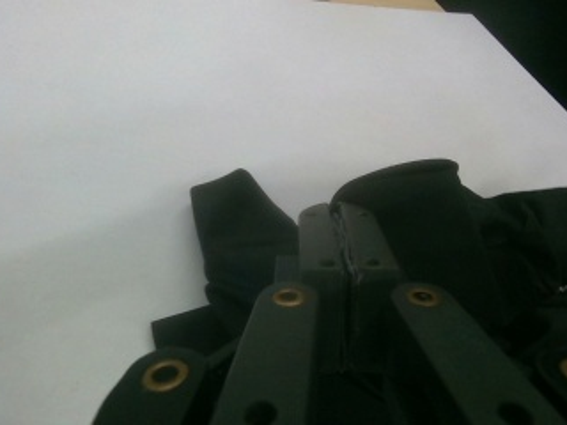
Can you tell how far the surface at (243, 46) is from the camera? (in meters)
About 0.290 metres.
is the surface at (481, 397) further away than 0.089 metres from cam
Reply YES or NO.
NO.
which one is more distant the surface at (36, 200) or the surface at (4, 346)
The surface at (36, 200).
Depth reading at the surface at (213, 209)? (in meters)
About 0.195 metres.
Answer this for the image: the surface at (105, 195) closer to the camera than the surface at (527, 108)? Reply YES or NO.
YES.
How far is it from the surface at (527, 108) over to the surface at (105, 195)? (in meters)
About 0.443 metres.
